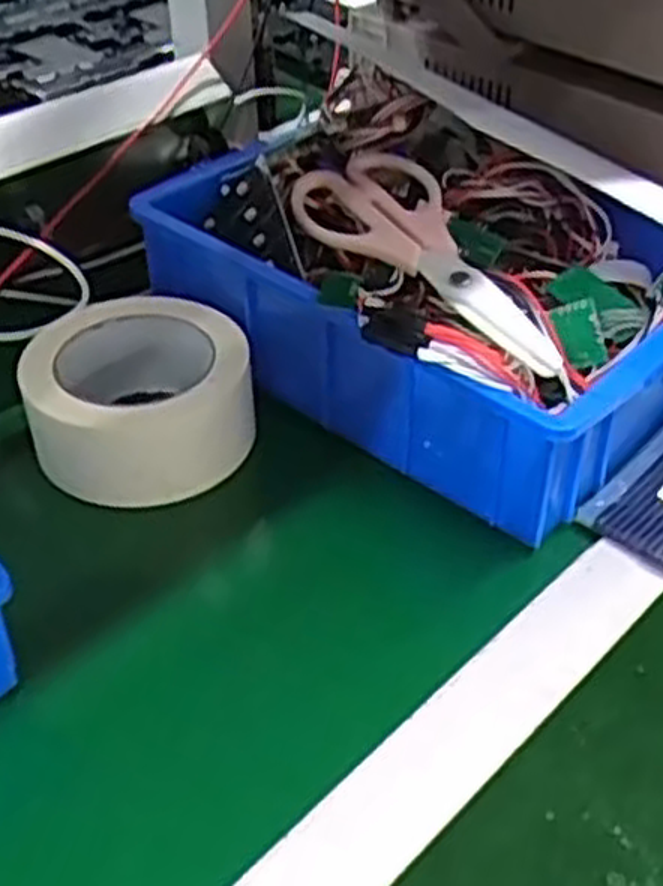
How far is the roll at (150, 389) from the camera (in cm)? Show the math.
Edge pixels: (21, 401), (255, 401)
True size ~ 12.0 cm
Size in the image = 255 - 21 = 234 px
Focal length ~ 1070 px
Depth = focal length * true size / size in the image = 1070 * 12.0 / 234 = 54.9 cm
